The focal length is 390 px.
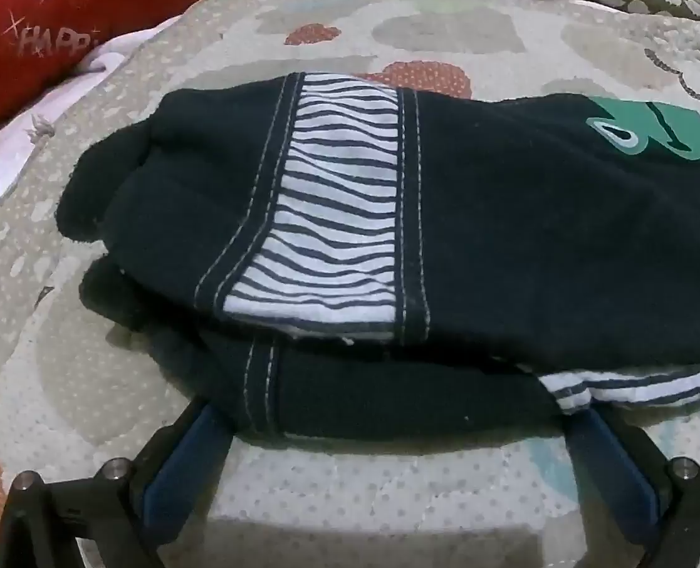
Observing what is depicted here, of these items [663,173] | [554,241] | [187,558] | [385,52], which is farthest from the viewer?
[385,52]

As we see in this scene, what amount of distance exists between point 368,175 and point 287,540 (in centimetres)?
10.2

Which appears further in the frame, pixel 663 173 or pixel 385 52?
pixel 385 52

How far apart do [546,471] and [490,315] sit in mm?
45

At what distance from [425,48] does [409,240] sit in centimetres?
21.6

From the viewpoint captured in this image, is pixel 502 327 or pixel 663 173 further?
pixel 663 173

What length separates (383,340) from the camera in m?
0.089

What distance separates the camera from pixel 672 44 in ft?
0.893

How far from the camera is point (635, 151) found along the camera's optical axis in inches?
5.05

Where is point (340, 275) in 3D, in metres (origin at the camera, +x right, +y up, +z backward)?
(-0.002, 0.002, -0.094)

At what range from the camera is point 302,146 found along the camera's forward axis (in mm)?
111

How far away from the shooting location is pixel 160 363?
110 mm

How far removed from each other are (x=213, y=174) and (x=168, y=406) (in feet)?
0.231

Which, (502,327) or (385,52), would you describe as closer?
(502,327)

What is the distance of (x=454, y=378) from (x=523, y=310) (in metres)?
0.024

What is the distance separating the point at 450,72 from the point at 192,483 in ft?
0.810

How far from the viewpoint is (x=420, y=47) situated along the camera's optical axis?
241 millimetres

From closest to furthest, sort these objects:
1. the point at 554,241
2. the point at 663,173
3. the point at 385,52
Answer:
the point at 554,241 → the point at 663,173 → the point at 385,52

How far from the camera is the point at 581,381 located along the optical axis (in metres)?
0.083

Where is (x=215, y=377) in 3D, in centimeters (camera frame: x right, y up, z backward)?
(-3.6, -2.5, -9.7)

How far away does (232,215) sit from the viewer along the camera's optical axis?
0.103m

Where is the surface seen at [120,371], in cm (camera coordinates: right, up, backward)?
(-7.8, -2.9, -11.1)

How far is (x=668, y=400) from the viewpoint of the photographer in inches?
3.05
